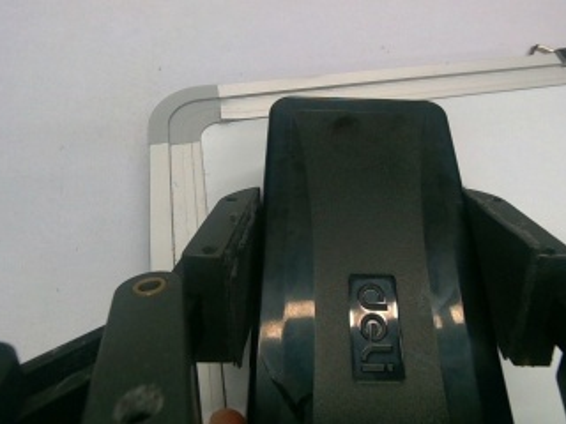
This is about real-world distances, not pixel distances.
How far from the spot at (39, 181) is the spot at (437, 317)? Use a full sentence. distance from the spot at (437, 317) to the spot at (39, 181) is roughly 137 mm
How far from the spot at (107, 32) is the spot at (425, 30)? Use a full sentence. distance from the spot at (425, 30) to the spot at (107, 32) is roughly 148 mm
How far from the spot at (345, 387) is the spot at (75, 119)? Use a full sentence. distance from the spot at (75, 119) to the spot at (345, 387) is roughly 142 mm
